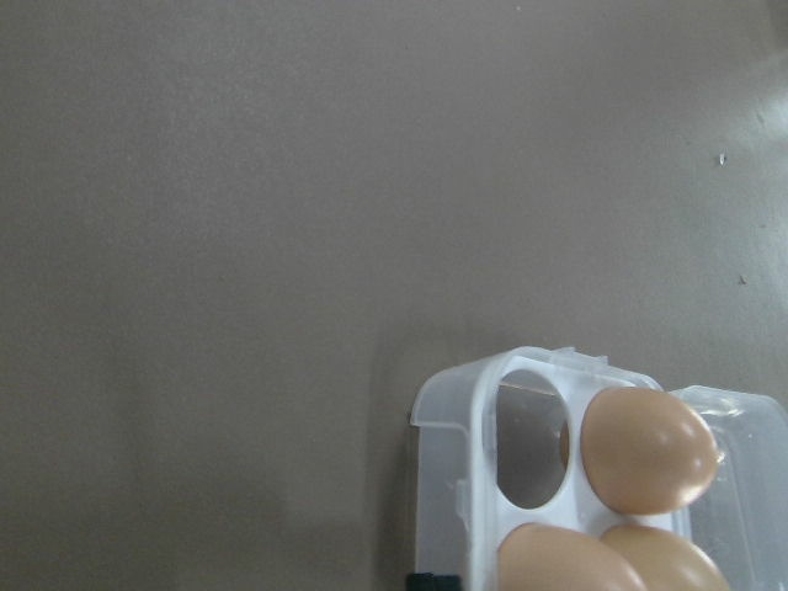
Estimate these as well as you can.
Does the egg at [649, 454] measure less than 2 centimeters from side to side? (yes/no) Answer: no
